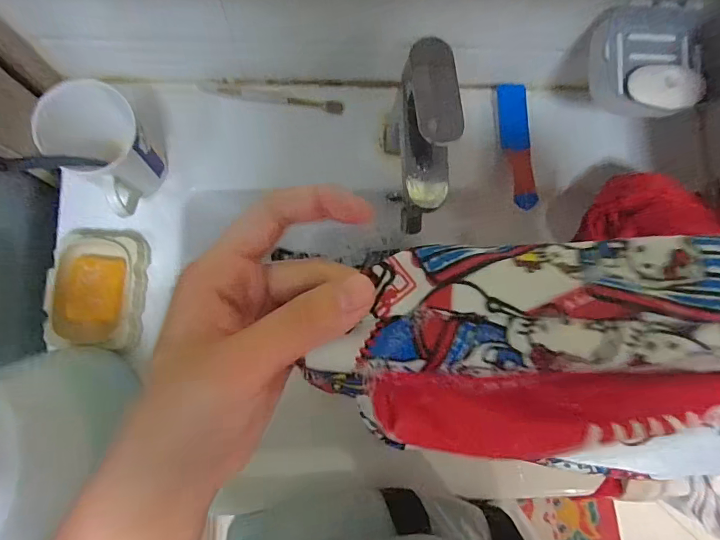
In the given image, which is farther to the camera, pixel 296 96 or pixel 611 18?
pixel 296 96

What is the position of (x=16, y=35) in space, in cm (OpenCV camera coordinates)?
(-33.7, -23.0, 42.3)

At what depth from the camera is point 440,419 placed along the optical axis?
0.503 ft

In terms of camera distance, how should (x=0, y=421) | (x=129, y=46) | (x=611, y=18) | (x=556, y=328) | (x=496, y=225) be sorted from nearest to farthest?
(x=556, y=328)
(x=0, y=421)
(x=611, y=18)
(x=129, y=46)
(x=496, y=225)

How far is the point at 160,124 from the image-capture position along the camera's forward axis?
54.0 centimetres

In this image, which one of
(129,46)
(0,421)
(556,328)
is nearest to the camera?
(556,328)

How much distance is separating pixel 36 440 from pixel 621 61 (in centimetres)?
59.8

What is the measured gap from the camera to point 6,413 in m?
0.271

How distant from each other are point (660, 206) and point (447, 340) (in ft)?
1.373

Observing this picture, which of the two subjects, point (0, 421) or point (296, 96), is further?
point (296, 96)

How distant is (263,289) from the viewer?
7.10 inches

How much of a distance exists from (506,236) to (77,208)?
574 mm

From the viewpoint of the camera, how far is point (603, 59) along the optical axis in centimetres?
43.5

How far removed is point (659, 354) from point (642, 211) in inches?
15.32

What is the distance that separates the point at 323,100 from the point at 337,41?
3.22 inches

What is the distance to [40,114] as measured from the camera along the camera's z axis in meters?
0.383

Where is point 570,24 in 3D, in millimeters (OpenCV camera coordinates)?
(229, -266, 468)

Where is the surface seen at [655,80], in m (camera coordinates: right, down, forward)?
(0.294, -0.188, 0.429)

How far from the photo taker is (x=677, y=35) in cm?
43.6

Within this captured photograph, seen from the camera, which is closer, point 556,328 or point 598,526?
point 556,328

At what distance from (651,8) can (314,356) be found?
49.0 cm

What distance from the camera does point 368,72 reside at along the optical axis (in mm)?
526

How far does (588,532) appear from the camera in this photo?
1185mm
